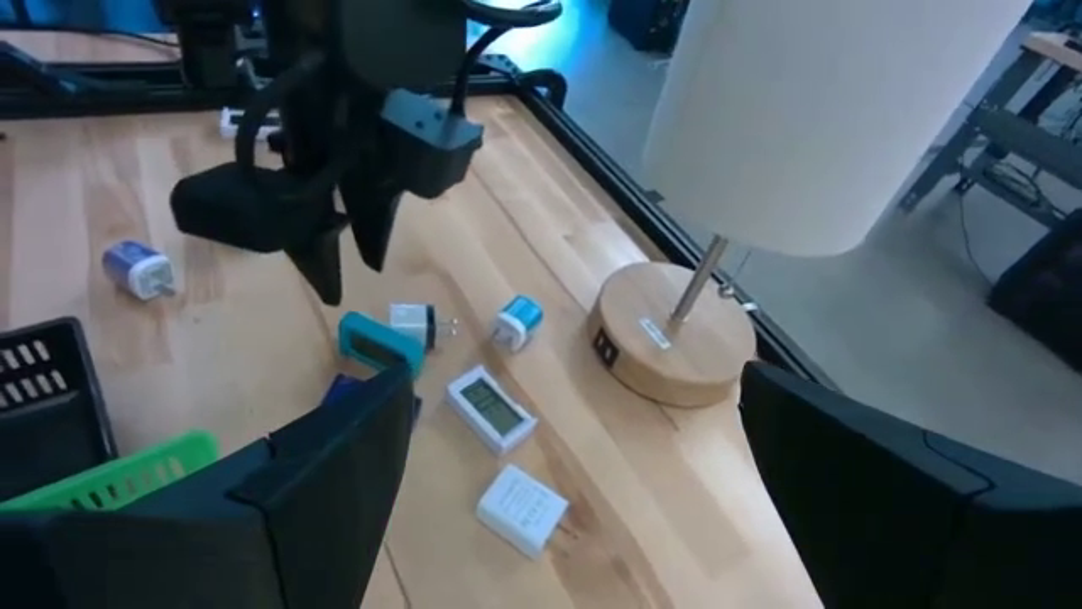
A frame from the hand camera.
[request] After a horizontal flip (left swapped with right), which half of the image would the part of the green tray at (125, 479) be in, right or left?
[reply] right
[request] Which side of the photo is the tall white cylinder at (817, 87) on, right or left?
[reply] right
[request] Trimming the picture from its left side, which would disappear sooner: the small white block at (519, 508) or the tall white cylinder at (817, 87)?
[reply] the small white block
